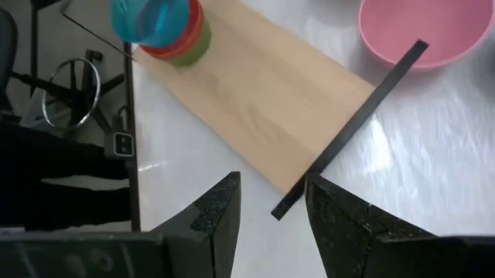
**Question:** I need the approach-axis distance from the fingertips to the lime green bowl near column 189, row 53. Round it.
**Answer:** 13 in

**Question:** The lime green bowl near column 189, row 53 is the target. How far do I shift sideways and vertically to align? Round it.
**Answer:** 4 in to the left, 2 in up

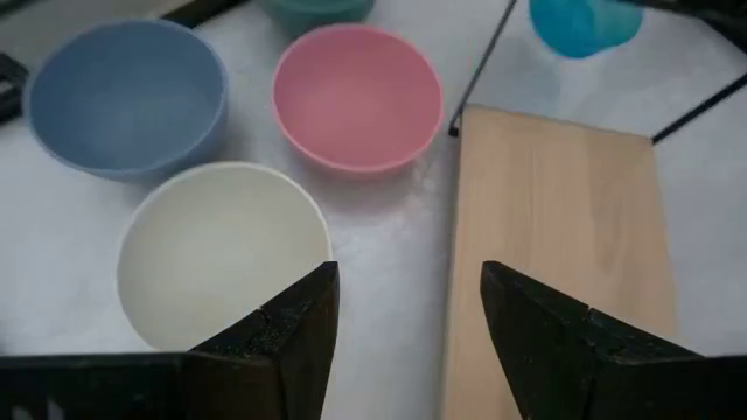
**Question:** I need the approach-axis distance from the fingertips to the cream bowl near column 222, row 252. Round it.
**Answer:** 8 in

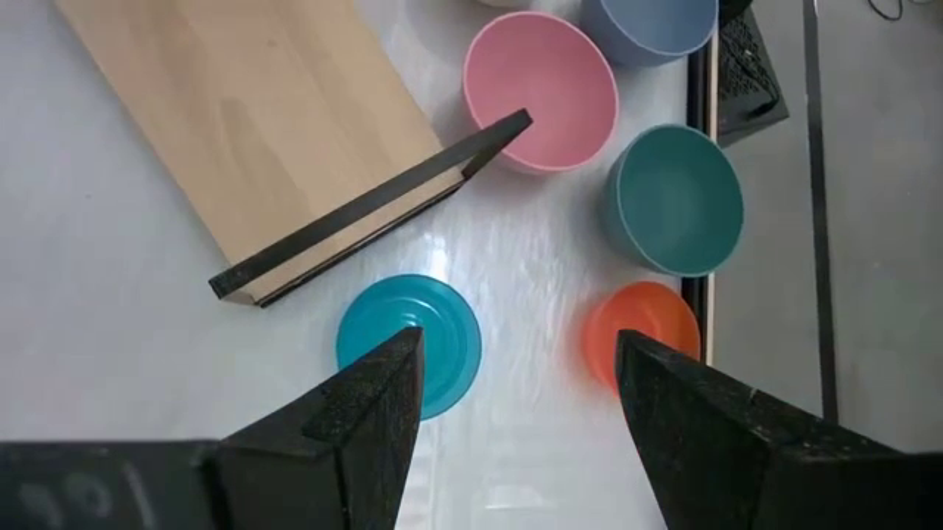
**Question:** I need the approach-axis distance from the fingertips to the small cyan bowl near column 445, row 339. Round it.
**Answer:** 12 in

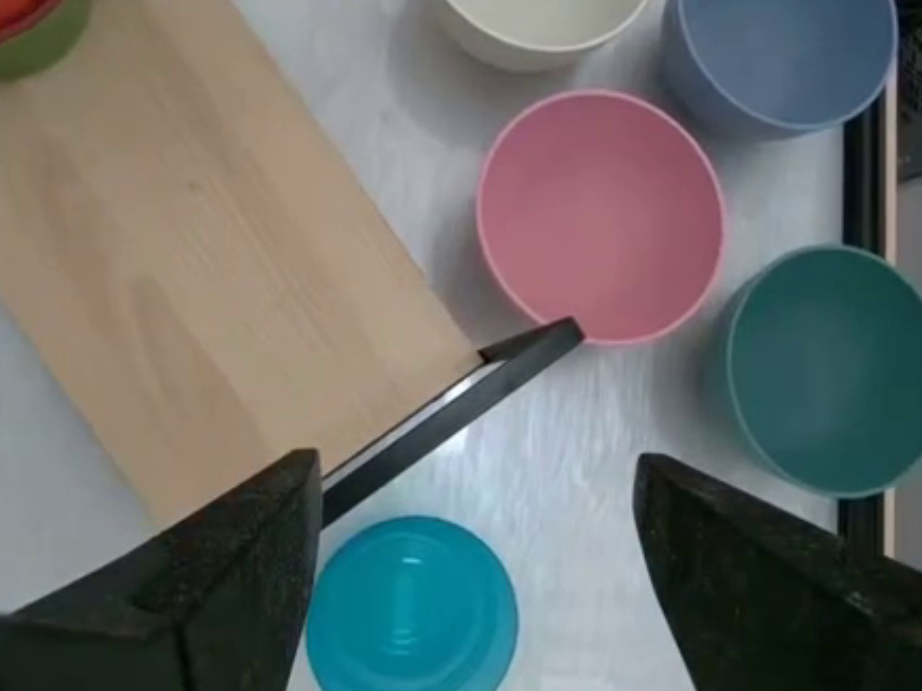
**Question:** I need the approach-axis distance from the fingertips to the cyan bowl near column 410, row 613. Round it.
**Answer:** 10 in

